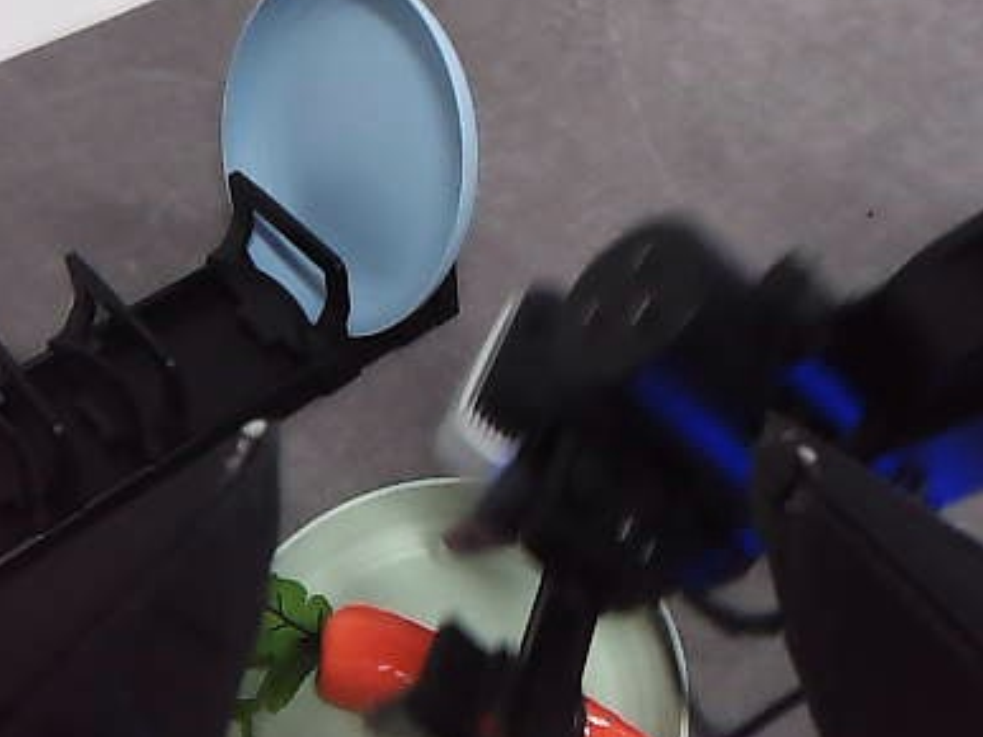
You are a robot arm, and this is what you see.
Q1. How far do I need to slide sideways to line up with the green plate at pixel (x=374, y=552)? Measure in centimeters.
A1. About 6.8cm to the left, I think.

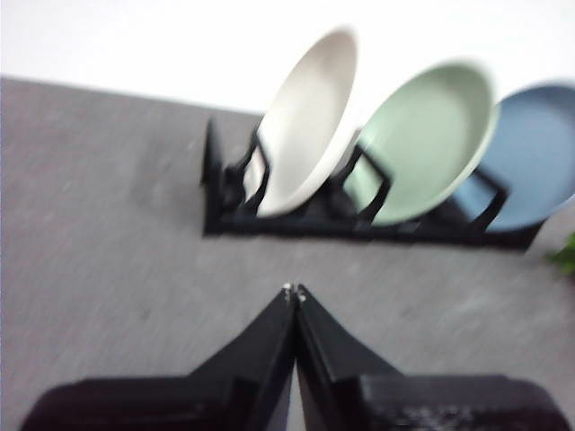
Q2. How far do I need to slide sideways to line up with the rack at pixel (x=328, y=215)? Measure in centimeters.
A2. About 4.0cm to the right, I think.

